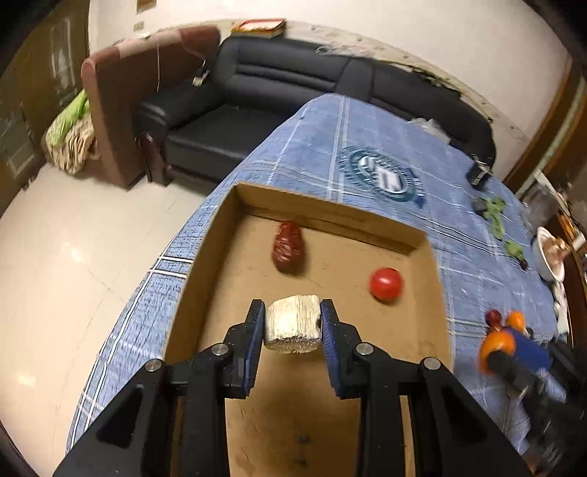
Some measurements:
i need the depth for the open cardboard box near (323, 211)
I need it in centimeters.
about 20.4 centimeters
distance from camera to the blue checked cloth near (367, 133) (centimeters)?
about 39.8 centimeters
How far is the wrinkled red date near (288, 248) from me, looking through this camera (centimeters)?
about 17.5 centimeters
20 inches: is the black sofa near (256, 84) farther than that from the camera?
yes
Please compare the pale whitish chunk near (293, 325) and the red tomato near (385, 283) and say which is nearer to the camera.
the pale whitish chunk
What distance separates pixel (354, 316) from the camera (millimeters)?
about 180 millimeters
